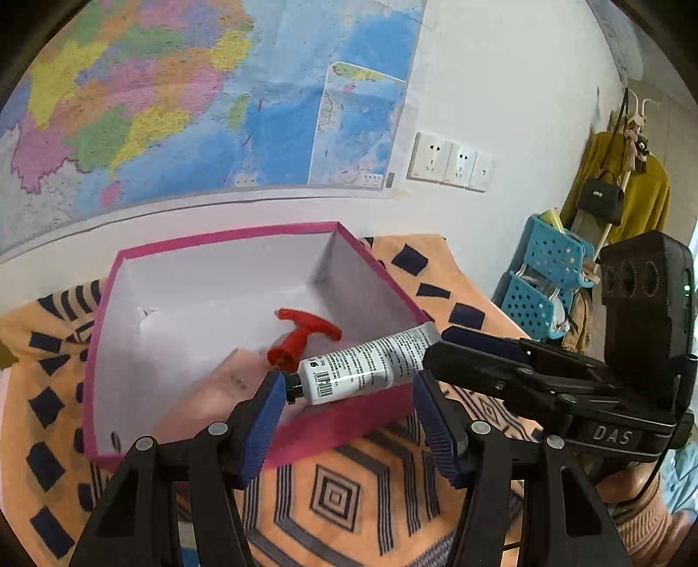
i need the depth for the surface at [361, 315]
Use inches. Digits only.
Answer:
13.3
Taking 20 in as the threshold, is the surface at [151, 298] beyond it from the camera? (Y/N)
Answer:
N
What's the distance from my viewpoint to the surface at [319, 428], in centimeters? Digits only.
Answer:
17.5
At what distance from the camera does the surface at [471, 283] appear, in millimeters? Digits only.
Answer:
503
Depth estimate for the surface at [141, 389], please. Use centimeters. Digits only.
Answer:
21.9
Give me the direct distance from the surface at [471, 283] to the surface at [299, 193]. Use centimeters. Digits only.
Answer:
37.0
